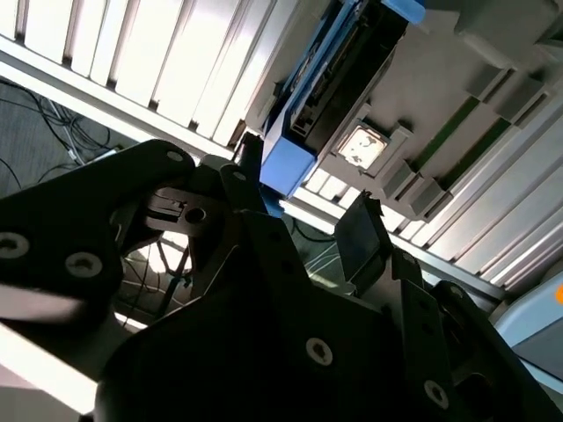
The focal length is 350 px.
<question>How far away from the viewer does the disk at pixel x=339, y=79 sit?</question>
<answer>15.2 centimetres</answer>
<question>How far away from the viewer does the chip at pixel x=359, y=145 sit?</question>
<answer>30.9 centimetres</answer>
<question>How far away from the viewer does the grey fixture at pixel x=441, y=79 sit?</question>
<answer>28.8 centimetres</answer>
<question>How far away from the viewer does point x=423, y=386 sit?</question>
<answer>6.7 centimetres</answer>
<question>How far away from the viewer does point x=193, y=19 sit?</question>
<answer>28.0 centimetres</answer>
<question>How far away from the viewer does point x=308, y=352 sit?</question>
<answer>6.4 centimetres</answer>
